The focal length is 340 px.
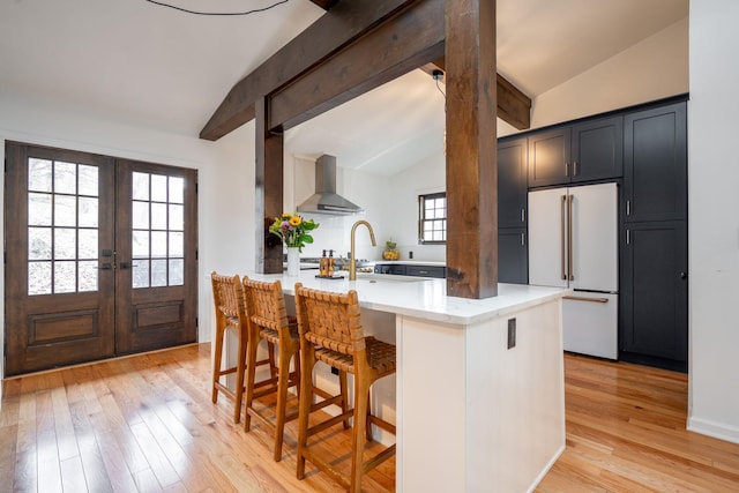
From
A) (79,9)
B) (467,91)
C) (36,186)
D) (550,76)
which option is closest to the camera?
(467,91)

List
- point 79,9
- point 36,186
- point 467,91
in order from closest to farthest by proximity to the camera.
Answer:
point 467,91 → point 79,9 → point 36,186

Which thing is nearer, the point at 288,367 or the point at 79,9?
the point at 288,367

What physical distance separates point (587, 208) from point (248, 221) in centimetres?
393

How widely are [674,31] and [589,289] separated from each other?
2540 mm

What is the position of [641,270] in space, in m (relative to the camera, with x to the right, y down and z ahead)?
(2.51, 0.22, 3.18)

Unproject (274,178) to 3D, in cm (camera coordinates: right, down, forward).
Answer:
(-85, -61, 308)

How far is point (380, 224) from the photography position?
21.3 ft

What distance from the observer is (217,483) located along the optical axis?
1.66m

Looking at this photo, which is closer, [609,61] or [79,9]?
[79,9]

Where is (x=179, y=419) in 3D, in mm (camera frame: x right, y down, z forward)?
(-1257, 1146, 2275)

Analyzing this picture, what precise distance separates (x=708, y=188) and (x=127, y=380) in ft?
14.6

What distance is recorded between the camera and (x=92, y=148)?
3.39 m

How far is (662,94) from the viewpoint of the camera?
10.9 feet

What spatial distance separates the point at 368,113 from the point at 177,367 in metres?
3.62

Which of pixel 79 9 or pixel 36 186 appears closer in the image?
pixel 79 9

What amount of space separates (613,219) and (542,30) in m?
1.85

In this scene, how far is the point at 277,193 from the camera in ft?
10.2

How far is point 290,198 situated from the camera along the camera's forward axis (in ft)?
16.8

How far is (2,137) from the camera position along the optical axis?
2977mm

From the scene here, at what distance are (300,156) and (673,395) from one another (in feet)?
16.2

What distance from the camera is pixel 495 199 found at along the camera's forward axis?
63.2 inches

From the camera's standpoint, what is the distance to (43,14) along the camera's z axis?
2.39 meters
